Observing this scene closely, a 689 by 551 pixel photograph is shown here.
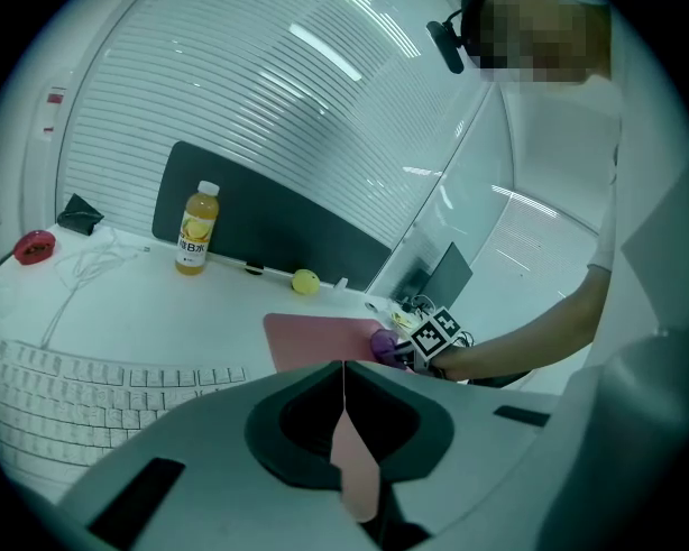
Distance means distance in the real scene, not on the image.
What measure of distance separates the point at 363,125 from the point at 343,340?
2.065 feet

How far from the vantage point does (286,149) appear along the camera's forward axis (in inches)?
14.59

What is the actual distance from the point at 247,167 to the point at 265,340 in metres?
0.379

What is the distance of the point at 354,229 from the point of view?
569mm

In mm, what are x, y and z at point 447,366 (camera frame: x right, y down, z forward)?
(197, 174, 273)

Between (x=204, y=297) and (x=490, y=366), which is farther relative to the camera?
(x=204, y=297)

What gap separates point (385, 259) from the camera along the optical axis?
74.4cm

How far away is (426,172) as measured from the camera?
2.072 ft

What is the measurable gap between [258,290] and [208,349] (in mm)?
216

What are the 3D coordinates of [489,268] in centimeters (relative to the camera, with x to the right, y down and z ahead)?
(144.1, -7.4, 138.7)

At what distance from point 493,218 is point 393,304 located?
1410mm

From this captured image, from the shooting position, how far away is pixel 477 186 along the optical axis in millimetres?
889

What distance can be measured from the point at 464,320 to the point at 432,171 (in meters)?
1.471

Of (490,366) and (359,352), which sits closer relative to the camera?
(490,366)

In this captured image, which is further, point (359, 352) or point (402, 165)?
point (402, 165)

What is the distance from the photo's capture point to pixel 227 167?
298 millimetres

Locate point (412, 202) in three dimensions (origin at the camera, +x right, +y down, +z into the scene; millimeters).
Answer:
(297, -322, 686)

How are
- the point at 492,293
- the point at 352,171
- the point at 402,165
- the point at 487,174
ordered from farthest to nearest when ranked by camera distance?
the point at 492,293 → the point at 487,174 → the point at 402,165 → the point at 352,171

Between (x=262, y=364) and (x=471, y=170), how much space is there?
128.7 cm

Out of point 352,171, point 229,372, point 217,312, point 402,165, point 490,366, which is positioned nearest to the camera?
point 229,372

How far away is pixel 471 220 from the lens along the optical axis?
3.487ft

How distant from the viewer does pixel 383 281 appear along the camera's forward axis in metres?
0.865

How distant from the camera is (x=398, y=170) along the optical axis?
566mm
